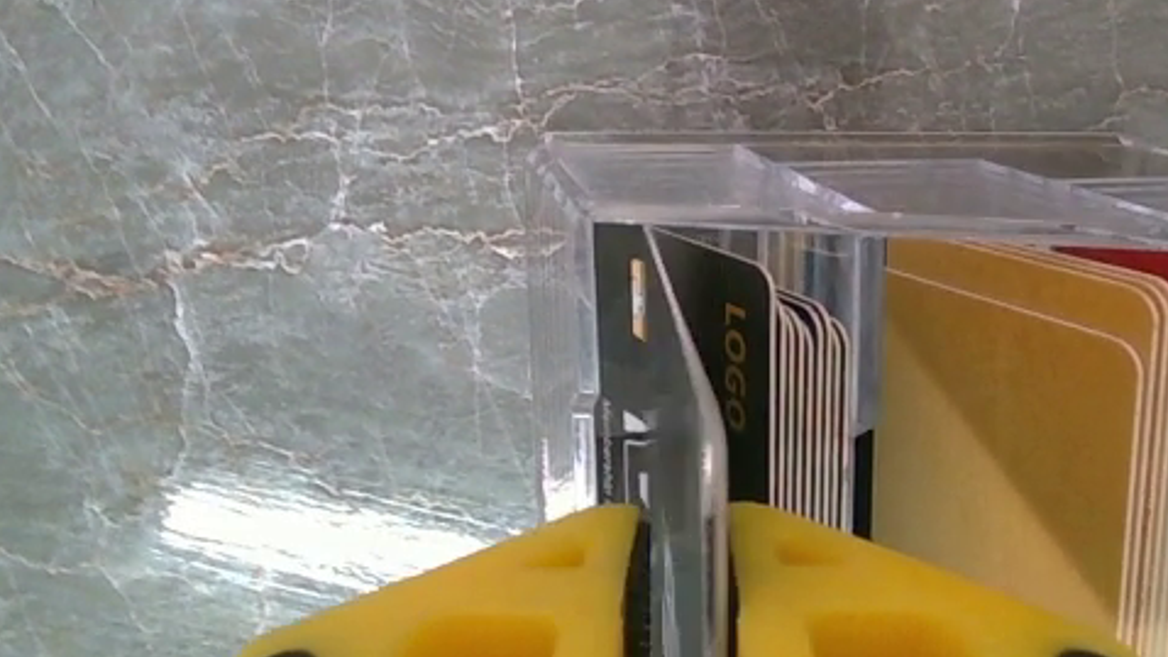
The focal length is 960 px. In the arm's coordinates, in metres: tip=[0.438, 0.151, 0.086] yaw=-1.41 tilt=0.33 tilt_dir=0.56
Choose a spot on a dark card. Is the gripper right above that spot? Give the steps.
Dark card: pixel (734, 330)
Spot straight below the gripper: (700, 487)
Error right in the picture ≈ 0.004 m
Error up in the picture ≈ 0.018 m
Picture right, in the arm's axes = (cos(yaw), sin(yaw)) = (cos(-1.41), sin(-1.41)) = (0.160, -0.987)
Picture up, in the arm's axes = (-sin(yaw), cos(yaw)) = (0.987, 0.160)
Move = error right * picture right + error up * picture up = 0.004 * (0.160, -0.987) + 0.018 * (0.987, 0.160) = (0.018, -0.001) m
Goal = tip + move = (0.438, 0.151) + (0.018, -0.001) = (0.456, 0.150) m
Distance to move = sqrt(0.018^2 + (-0.001)^2) = 0.018 m
Lined up (within 0.02 m)? 0.018 < 0.02, so yes
